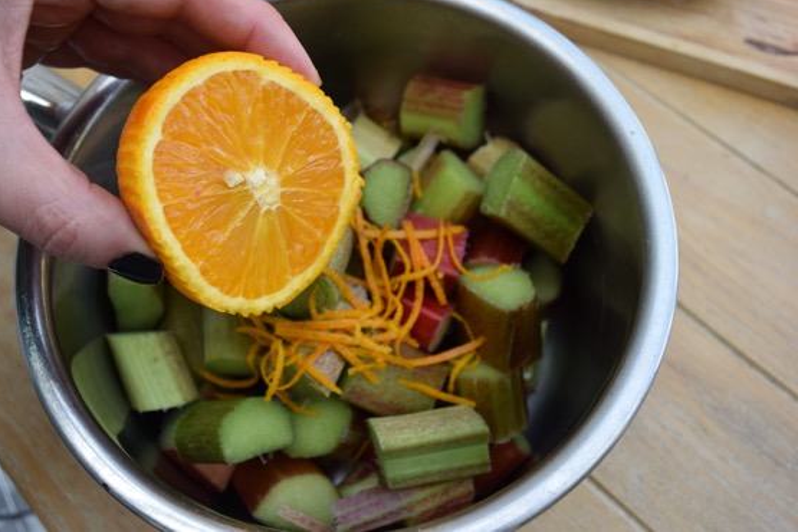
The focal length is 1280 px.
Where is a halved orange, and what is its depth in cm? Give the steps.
Position in the image: (237, 179)
Edges: (203, 58), (275, 305)
Span in the image = √((275 − 203)² + (305 − 58)²) = 257 px
Physical span ≈ 7.7 cm
Depth = focal length × physical span ÷ span in the image = 1280 × 7.7 ÷ 257 = 38.4 cm
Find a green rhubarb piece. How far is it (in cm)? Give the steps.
Position in the image: (430, 446)
Edges: (375, 450), (488, 440)
Span in the image = √((488 − 375)² + (450 − 440)²) = 113 px
Physical span ≈ 3.6 cm
Depth = focal length × physical span ÷ span in the image = 1280 × 3.6 ÷ 113 = 40.8 cm
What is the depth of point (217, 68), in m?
0.380
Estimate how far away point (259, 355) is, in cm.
42.7
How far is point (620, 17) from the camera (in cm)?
51.9
